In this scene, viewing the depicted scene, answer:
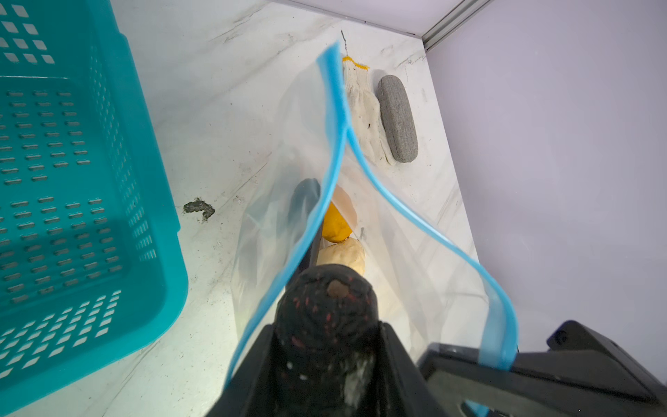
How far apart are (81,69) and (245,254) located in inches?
9.03

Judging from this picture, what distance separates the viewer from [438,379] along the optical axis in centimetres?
9.5

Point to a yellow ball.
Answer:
(335, 228)

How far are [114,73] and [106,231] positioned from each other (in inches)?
5.58

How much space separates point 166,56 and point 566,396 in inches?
16.03

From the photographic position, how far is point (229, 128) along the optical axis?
30.5 cm

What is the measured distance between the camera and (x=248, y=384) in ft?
0.215

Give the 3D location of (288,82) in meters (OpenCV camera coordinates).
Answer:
(-0.060, -0.178, 0.363)

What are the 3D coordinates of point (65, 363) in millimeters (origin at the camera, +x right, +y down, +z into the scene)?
(-149, 84, 133)

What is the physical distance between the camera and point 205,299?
26.5 centimetres

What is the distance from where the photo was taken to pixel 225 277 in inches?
10.96

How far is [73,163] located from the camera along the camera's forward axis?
0.219m

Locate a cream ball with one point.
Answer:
(343, 254)

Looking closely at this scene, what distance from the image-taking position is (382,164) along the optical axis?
1.464ft

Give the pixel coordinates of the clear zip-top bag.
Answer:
(397,223)

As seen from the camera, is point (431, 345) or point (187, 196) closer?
point (431, 345)

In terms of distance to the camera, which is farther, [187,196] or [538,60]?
[538,60]

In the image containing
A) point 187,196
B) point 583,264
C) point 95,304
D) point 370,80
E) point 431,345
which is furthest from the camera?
point 583,264

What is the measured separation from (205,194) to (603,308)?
2.554 ft

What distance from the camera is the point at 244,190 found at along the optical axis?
30.4 cm
